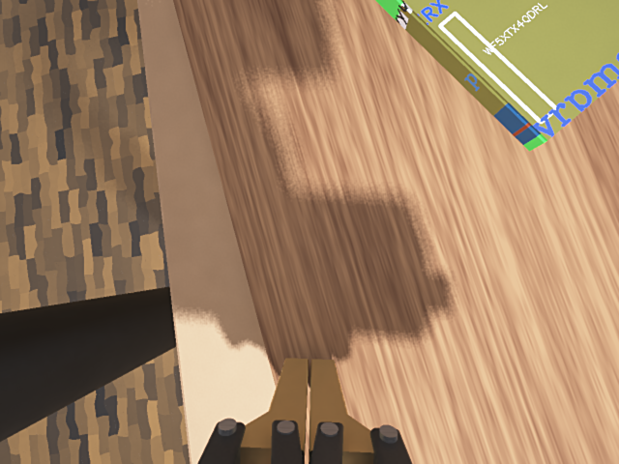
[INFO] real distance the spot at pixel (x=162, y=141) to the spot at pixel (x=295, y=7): 8.8 cm
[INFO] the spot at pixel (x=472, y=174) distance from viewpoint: 12.5 cm
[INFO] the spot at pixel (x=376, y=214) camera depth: 12.7 cm
